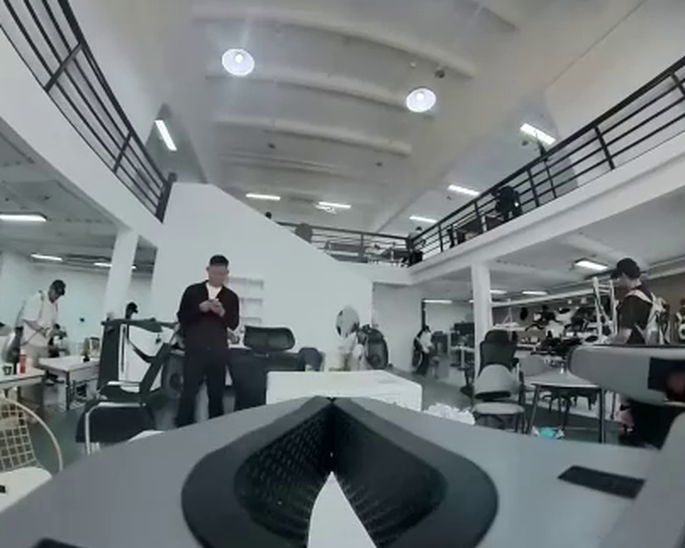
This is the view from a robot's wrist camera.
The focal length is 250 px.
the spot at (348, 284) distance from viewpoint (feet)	16.7
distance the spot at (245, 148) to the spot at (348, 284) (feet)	17.1
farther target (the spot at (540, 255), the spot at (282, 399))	spot at (540, 255)
